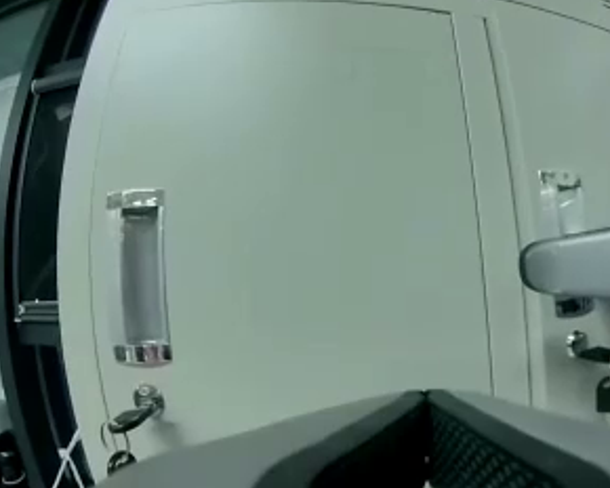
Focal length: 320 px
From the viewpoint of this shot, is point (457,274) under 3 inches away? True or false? False.
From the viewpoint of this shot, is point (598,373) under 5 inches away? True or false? False.
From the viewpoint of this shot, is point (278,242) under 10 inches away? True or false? True.
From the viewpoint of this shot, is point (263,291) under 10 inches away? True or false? True.
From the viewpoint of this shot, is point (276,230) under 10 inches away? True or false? True.
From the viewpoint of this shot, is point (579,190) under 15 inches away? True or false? True.
